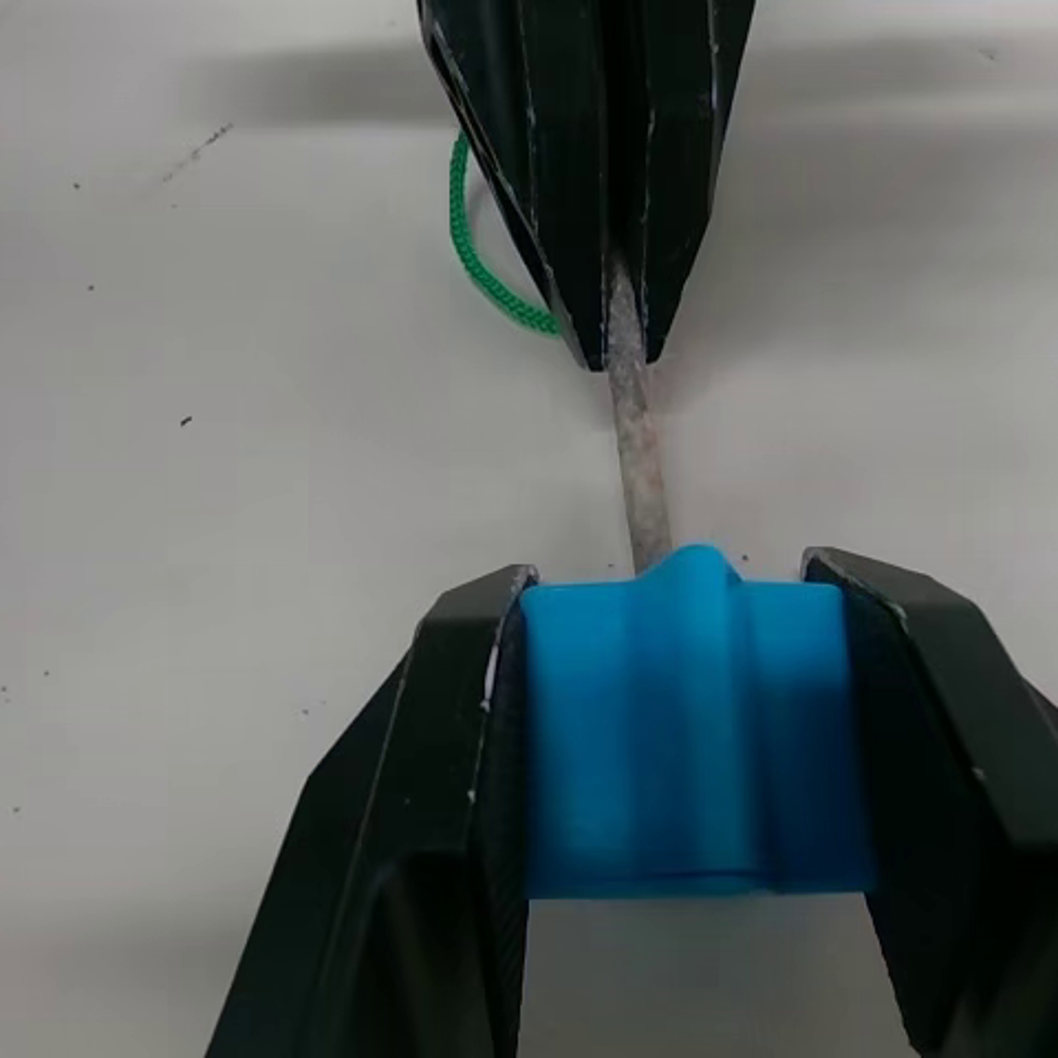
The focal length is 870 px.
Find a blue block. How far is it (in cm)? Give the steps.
Position in the image: (691, 715)
Edge pixels: (694, 547), (702, 893)
Size in the image = √((702 − 694)² + (893 − 547)²) = 346 px
Real size ≈ 3.0 cm
Depth = focal length × real size / size in the image = 870 × 3.0 / 346 = 7.5 cm
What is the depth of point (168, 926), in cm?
8.9
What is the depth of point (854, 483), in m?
0.107
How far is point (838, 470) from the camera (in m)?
0.108
